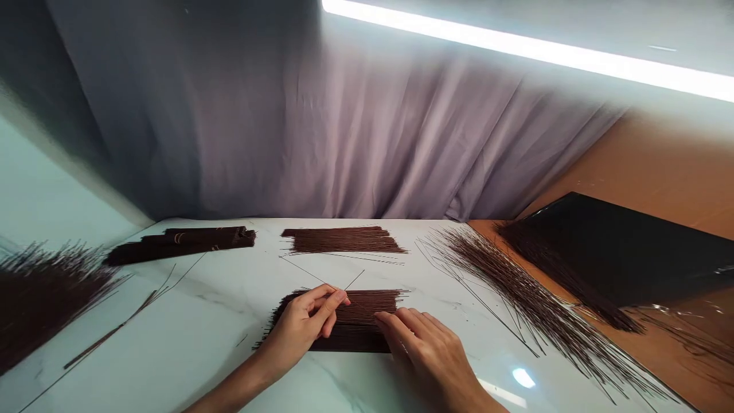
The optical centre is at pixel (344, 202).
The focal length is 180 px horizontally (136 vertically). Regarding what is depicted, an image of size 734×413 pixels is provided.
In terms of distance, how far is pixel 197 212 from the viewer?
596 millimetres

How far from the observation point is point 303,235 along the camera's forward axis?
517 millimetres

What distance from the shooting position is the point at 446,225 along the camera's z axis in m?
0.596

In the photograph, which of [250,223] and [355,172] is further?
[250,223]

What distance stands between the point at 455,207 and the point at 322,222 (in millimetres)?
447

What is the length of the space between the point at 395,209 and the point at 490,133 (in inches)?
13.79

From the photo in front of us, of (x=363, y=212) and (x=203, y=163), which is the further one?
(x=363, y=212)

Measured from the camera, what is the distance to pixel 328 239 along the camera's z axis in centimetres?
50.4

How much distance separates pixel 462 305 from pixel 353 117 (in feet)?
1.903

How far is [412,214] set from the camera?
0.637 metres

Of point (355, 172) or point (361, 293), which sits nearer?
point (361, 293)

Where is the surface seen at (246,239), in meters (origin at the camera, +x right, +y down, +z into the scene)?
(-0.263, 0.131, 0.478)

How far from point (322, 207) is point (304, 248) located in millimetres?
188

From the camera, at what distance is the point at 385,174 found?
1.764ft

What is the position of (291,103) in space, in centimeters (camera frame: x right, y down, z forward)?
(-11.3, -27.9, 37.7)

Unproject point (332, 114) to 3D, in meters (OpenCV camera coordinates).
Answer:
(-0.028, -0.251, 0.384)

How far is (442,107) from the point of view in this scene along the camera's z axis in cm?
37.8

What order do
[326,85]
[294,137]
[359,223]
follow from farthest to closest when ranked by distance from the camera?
[359,223]
[294,137]
[326,85]

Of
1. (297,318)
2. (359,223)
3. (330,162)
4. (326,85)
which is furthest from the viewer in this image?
(359,223)

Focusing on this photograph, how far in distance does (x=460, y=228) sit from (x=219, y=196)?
30.20 inches

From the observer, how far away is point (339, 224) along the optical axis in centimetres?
58.1

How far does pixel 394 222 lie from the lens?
1.993ft

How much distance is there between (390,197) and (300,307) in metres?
0.483
